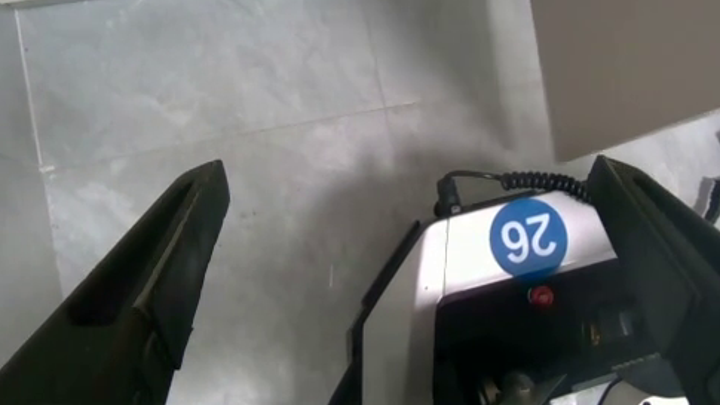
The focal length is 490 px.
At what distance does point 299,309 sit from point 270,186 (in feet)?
0.68

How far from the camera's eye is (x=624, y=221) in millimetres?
116

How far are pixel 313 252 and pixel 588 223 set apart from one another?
1.391ft

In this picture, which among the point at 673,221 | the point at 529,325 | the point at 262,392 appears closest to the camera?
the point at 673,221

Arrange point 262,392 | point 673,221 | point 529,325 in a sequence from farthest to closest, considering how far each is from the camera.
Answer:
point 262,392 > point 529,325 > point 673,221

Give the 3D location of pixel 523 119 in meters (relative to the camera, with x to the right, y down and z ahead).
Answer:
(0.293, -0.148, 0.856)

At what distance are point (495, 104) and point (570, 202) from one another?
0.32 m

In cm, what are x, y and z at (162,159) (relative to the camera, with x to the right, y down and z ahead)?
(-32.1, -7.0, 80.0)

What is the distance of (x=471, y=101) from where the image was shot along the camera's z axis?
85.0cm

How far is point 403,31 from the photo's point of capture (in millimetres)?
851

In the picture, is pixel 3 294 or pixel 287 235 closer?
pixel 3 294

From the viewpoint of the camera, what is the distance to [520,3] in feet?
2.86

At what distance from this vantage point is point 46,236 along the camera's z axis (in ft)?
2.50

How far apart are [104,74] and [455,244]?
25.04 inches

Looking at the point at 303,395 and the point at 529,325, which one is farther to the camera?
the point at 303,395

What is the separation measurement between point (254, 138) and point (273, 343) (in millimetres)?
338

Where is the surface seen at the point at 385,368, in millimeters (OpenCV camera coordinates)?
(30, 194, 566)

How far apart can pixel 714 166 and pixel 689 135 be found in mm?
76

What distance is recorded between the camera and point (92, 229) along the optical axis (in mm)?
783

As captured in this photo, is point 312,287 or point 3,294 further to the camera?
point 312,287

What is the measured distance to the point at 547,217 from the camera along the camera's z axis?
578 mm

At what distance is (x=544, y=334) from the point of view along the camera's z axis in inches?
22.47

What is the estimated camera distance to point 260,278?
79.6 cm
